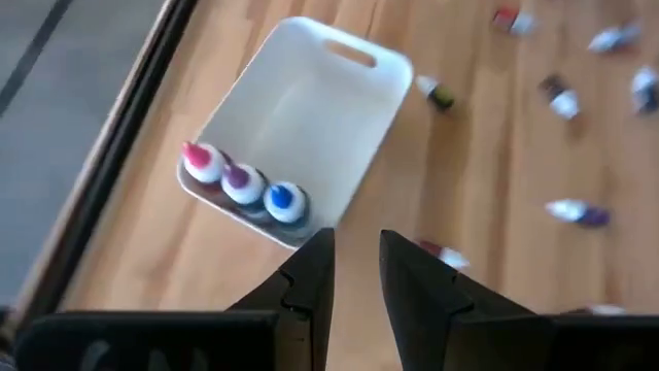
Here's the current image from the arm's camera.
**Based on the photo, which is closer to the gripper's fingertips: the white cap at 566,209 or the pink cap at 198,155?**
The pink cap

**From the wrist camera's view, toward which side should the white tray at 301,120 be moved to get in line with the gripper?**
Right

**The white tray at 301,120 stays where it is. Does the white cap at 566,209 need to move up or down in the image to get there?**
Up

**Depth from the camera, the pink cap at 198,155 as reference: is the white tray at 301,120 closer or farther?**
Farther

